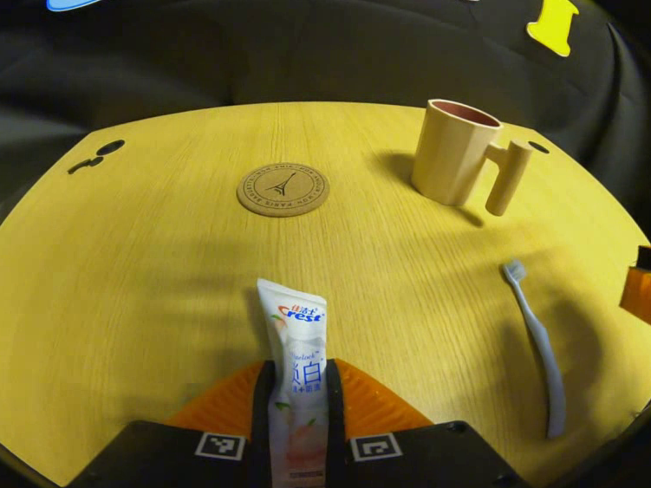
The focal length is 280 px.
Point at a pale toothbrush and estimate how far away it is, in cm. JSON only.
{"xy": [512, 269], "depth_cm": 18.6}
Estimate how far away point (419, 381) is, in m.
0.137
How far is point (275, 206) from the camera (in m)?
0.238
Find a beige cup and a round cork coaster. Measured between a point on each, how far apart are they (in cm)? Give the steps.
Beige cup: pixel (462, 130), depth ≈ 18.4 cm
Round cork coaster: pixel (285, 188), depth ≈ 25.7 cm
Offset in the image plane ≈ 15.6 cm
Depth offset = 25.7 - 18.4 = 7.3 cm
Distance = √(offset in the image plane² + depth offset²) = √(15.6² + 7.3²) = 17.2 cm
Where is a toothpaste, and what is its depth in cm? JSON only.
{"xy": [292, 308], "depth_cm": 14.2}
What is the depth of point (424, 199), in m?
0.253
